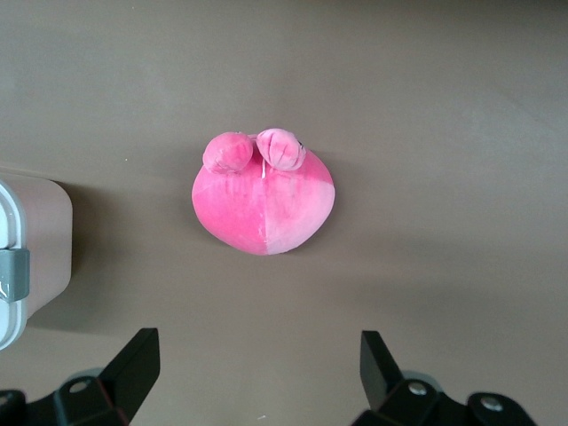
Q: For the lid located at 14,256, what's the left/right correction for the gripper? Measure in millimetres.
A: 305 to the left
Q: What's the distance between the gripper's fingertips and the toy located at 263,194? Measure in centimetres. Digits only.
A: 24.7
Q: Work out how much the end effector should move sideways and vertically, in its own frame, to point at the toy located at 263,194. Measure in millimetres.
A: 14 to the left; 55 up
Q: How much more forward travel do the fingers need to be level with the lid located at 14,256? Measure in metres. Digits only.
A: 0.237
